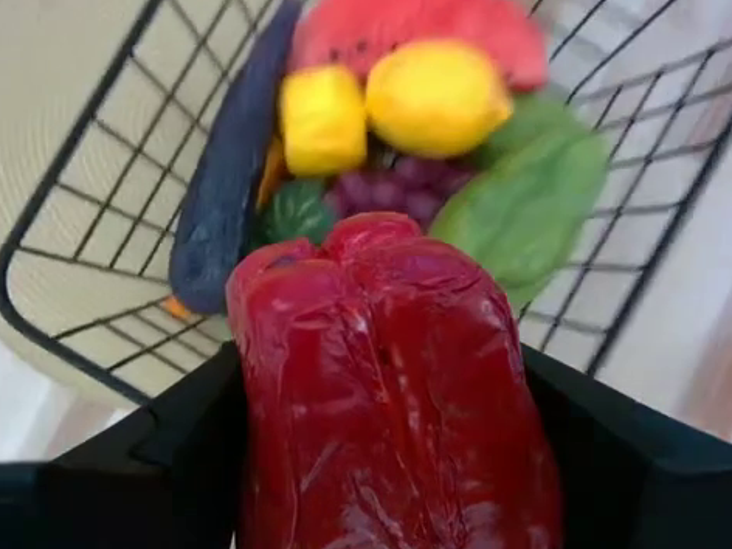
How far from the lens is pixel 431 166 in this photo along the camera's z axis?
0.269 m

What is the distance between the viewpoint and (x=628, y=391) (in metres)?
0.330

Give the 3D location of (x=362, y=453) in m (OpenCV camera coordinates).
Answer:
(-0.001, 0.025, 0.069)

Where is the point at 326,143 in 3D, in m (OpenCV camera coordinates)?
(-0.021, -0.067, 0.255)

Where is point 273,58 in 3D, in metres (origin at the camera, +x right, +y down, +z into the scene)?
(-0.046, -0.108, 0.248)

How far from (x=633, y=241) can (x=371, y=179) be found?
182mm

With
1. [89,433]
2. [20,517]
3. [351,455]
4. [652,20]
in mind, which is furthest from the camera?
[652,20]

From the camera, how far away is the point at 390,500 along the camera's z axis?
6.8 cm

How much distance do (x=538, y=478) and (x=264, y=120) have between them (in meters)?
0.213

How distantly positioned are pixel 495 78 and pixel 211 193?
14.8 cm

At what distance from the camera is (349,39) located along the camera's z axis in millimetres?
262

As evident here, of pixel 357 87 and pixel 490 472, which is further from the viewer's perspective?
pixel 357 87

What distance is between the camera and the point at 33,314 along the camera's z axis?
0.299 m

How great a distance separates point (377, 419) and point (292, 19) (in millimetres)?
246

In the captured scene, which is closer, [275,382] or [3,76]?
[275,382]

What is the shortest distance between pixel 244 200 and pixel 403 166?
0.284 feet

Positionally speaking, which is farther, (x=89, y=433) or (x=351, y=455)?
(x=89, y=433)

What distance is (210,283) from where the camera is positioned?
0.240 metres

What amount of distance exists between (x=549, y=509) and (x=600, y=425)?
0.015 m

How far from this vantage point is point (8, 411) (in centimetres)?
29.6

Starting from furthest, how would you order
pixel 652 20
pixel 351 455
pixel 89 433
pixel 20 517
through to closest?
1. pixel 652 20
2. pixel 89 433
3. pixel 351 455
4. pixel 20 517

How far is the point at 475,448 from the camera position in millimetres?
73

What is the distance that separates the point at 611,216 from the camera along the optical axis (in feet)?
1.090
